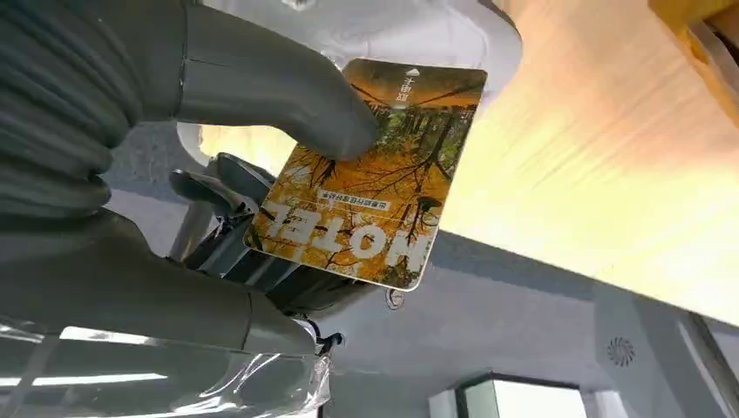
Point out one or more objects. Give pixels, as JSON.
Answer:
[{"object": "orange hotel card", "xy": [369, 178]}]

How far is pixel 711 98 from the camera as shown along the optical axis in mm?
201

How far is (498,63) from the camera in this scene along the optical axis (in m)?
0.174

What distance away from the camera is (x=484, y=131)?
0.219m
